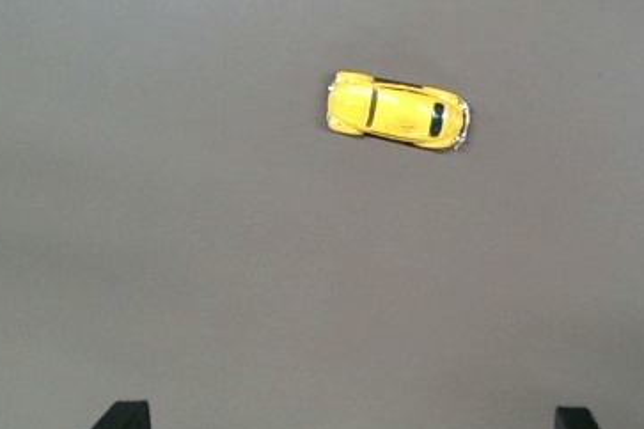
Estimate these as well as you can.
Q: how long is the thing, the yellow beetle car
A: approximately 4.2 inches
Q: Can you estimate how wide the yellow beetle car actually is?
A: approximately 1.8 inches
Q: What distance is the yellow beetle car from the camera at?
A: approximately 20.0 inches
